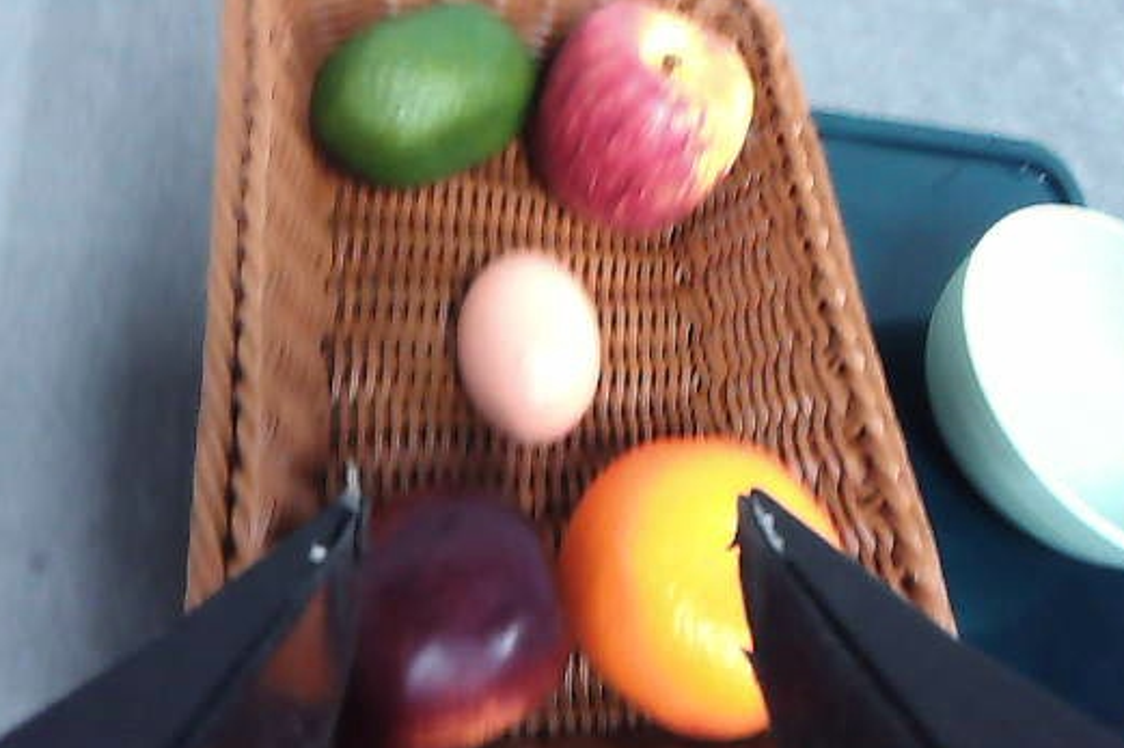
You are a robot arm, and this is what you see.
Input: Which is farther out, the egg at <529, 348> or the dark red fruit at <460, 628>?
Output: egg
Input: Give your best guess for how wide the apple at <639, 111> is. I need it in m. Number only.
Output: 0.071
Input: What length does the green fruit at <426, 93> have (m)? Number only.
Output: 0.075
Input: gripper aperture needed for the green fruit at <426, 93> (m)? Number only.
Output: 0.052
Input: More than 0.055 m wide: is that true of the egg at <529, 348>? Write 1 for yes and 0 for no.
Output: 0
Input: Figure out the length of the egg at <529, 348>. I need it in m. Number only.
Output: 0.061
